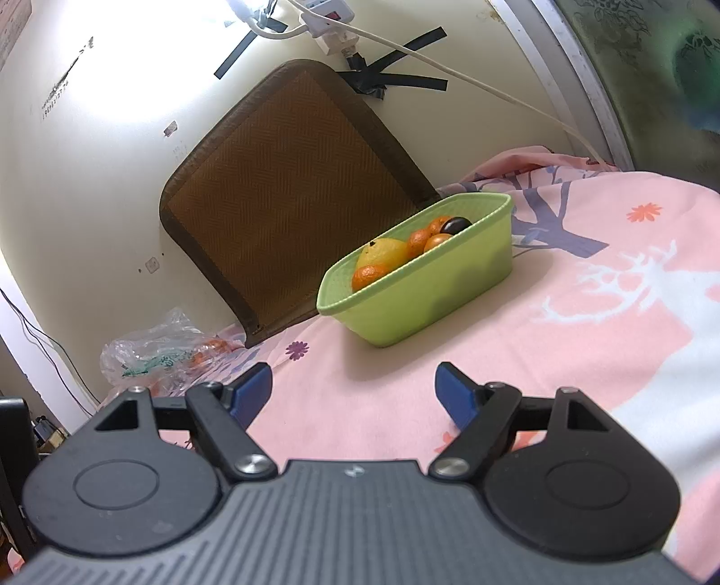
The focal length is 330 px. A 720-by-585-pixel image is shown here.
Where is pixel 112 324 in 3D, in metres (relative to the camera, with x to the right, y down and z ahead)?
(-0.559, 0.078, 0.630)

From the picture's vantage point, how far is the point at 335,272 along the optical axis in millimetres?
368

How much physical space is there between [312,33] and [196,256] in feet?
1.332

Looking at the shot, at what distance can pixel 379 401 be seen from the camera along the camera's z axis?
0.199 m

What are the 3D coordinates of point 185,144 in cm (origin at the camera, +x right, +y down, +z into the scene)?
(-28.2, -24.7, 47.5)

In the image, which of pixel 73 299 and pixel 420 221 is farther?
pixel 73 299

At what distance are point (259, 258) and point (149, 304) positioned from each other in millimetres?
289

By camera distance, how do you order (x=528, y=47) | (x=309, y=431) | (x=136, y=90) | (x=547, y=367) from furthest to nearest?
(x=136, y=90) → (x=528, y=47) → (x=309, y=431) → (x=547, y=367)

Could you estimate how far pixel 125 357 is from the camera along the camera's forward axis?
482 mm

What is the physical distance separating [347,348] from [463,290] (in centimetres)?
11.5

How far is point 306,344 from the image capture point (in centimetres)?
35.2

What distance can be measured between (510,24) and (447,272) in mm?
442

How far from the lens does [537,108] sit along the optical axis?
1.327 feet

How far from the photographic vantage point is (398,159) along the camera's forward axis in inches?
17.36

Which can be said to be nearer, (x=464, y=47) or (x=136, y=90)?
(x=464, y=47)

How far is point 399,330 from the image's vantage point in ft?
0.804

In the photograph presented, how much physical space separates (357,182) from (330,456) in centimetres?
37.6

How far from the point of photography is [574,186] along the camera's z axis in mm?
261

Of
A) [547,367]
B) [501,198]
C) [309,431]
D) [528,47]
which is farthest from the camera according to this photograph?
[528,47]

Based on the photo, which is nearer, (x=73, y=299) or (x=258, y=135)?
(x=258, y=135)

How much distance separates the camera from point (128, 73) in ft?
1.395

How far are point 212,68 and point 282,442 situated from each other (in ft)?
1.785

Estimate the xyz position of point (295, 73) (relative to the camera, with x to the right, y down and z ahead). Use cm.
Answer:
(-8.3, -31.5, 40.8)
